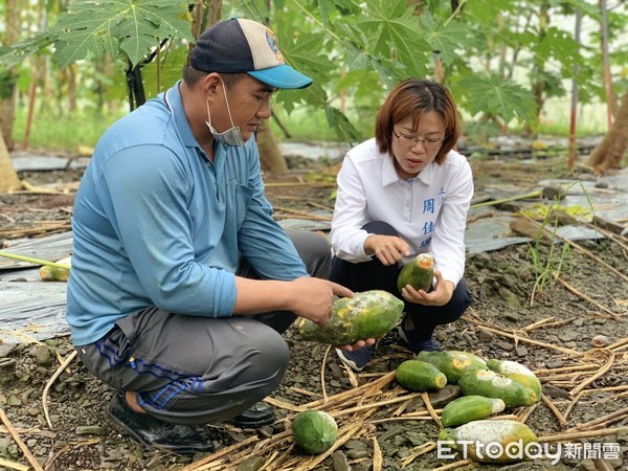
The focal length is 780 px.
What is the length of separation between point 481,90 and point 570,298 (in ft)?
4.66

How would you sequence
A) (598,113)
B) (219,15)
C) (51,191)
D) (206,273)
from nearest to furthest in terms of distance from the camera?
(206,273) < (219,15) < (51,191) < (598,113)

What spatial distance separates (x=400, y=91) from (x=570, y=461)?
1.37 m

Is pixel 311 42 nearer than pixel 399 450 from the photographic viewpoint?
No

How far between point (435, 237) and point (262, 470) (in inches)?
46.4

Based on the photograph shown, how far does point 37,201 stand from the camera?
495 centimetres

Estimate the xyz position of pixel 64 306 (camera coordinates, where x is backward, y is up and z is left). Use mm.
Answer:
(-3033, -273, 965)

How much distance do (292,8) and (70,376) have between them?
13.6ft

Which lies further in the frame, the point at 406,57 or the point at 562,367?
the point at 406,57

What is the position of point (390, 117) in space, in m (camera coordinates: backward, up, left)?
(-2.83, 0.42, -0.28)

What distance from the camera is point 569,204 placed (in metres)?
4.85

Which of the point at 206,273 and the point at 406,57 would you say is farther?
the point at 406,57

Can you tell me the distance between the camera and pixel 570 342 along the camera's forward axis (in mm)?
3203

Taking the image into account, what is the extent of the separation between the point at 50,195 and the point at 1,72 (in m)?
1.34

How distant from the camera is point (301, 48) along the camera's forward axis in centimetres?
384

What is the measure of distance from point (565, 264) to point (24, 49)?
8.90 ft

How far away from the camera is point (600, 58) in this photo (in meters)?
7.18

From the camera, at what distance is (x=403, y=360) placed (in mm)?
3021

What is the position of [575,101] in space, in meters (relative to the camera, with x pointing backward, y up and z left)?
(-5.63, 0.97, -1.87)

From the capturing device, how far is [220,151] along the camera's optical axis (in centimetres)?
236

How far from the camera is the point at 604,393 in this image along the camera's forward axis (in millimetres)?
2707

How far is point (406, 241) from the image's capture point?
9.92ft

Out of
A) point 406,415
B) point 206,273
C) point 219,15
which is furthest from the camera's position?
point 219,15
